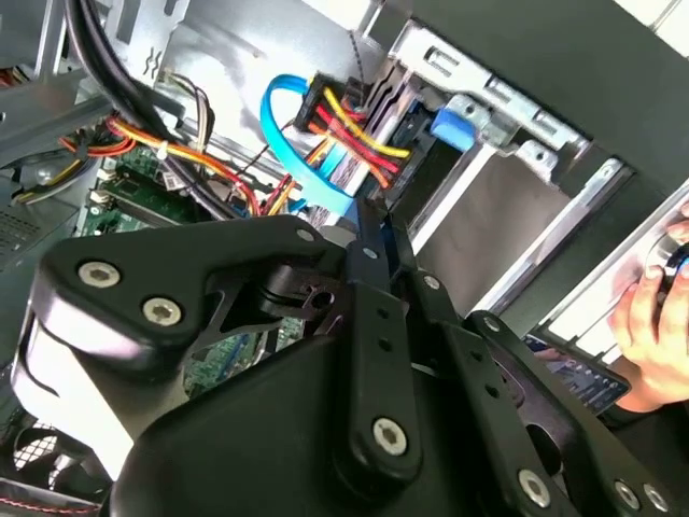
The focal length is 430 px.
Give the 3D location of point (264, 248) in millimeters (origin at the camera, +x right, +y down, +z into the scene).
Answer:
(-19, -2, 101)

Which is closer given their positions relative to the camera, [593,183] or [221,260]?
[221,260]

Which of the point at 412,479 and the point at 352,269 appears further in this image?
the point at 352,269

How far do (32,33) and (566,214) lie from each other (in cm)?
31.3

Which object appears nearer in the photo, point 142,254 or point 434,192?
point 142,254

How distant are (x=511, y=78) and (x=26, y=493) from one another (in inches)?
15.10

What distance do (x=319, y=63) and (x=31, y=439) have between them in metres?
0.358

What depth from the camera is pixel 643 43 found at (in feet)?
0.443

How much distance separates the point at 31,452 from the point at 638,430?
628 mm

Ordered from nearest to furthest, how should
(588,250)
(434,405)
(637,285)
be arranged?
1. (434,405)
2. (588,250)
3. (637,285)

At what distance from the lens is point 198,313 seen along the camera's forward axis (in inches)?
2.91

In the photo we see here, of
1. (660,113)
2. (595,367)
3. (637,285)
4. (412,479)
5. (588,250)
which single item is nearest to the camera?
(412,479)

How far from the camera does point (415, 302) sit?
0.119 m

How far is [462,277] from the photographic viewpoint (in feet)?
0.880

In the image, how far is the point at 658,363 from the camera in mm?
384

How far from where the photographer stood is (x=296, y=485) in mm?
60

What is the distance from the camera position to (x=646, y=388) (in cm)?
45.1

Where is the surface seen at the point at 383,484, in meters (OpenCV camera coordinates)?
(0.006, 0.032, 0.060)

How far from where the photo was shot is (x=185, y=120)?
0.312 meters

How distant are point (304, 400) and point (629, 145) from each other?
14.9 cm

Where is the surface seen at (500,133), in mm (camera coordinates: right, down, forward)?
(61, -48, 165)

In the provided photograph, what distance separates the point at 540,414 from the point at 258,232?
0.080 m

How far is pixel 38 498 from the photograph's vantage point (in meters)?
0.292
